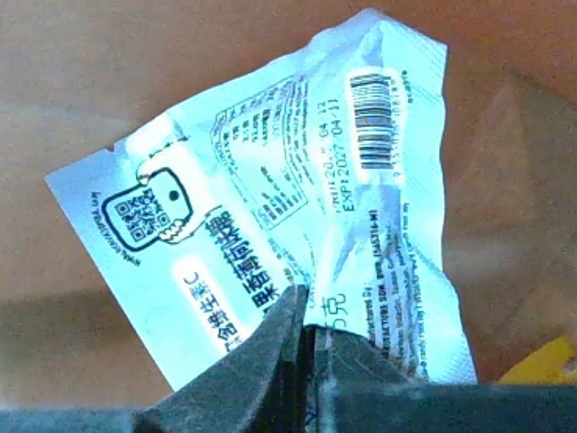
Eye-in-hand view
- Say the depth of the pale blue-white printed packet at (282,194).
- 14.0 cm
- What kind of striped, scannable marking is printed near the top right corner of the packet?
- Barcode
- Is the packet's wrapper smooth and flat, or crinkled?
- Crinkled
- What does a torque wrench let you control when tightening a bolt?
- It lets you control how much turning force is applied to the bolt.
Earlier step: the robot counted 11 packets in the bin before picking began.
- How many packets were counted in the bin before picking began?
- 11 packets
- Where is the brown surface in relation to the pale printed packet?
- The brown surface is behind the packet.
